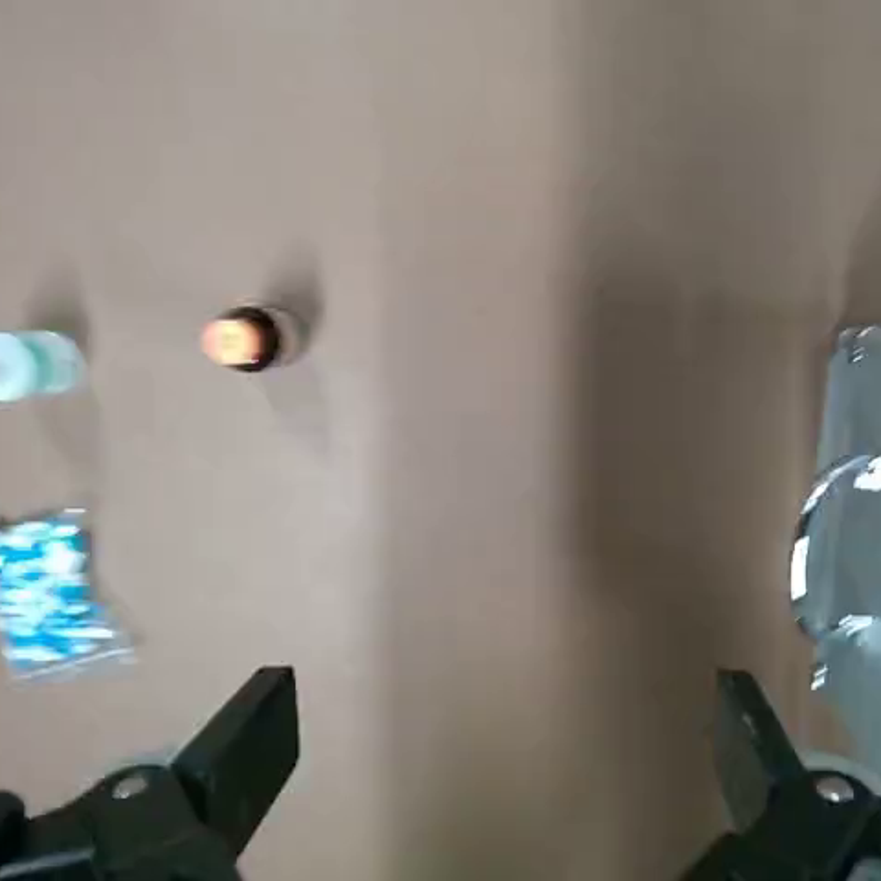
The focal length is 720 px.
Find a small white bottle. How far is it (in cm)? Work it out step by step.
Location: (4, 368)
Edge pixels: (21, 333), (21, 399)
Apparent span = 399 − 333 = 66 px
Physical span ≈ 4.5 cm
Depth = focal length × physical span ÷ apparent span = 720 × 4.5 ÷ 66 = 49.1 cm
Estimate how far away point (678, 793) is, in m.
0.64
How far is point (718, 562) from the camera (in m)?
0.60
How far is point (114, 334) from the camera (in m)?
0.54
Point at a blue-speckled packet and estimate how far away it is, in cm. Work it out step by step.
Location: (57, 628)
Edge pixels: (22, 521), (74, 669)
Apparent span = √((74 − 22)² + (669 − 521)²) = 157 px
Physical span ≈ 12.7 cm
Depth = focal length × physical span ÷ apparent span = 720 × 12.7 ÷ 157 = 58.2 cm
